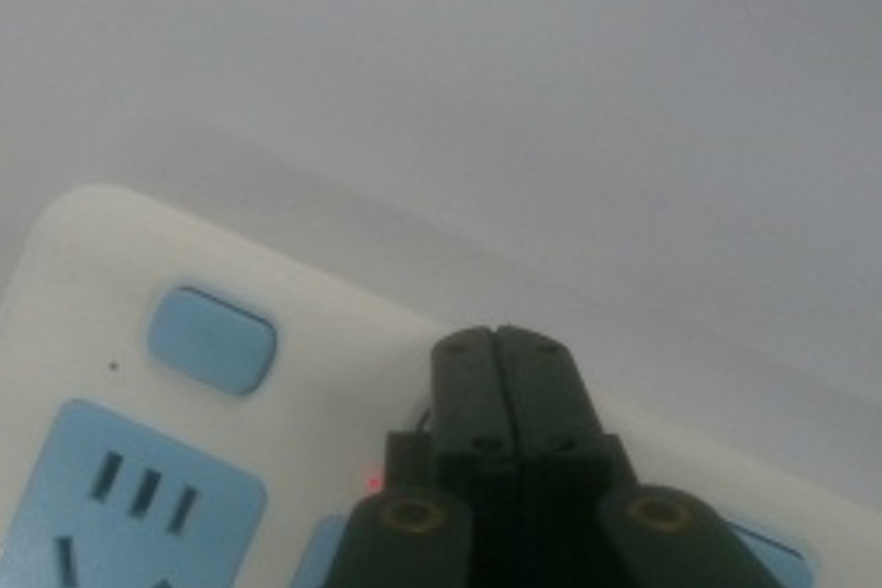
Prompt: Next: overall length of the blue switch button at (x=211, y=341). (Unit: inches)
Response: About 0.7 inches.

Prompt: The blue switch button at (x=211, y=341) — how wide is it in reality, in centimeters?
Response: Just about 1.2 centimeters.

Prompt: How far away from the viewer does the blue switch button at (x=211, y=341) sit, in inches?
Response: It's 4.4 inches away.

